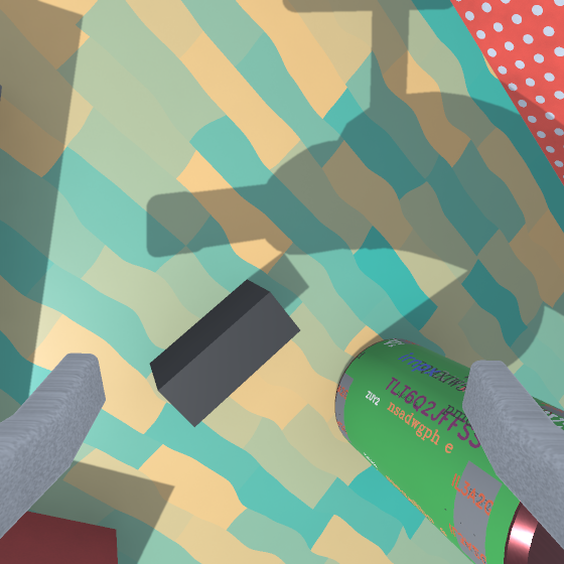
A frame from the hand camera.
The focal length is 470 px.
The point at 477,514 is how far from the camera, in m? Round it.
0.15 metres
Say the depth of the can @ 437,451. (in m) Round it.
0.18 metres
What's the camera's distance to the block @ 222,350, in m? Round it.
0.19 metres
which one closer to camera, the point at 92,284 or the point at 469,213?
the point at 92,284
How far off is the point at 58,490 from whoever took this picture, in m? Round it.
0.21 metres
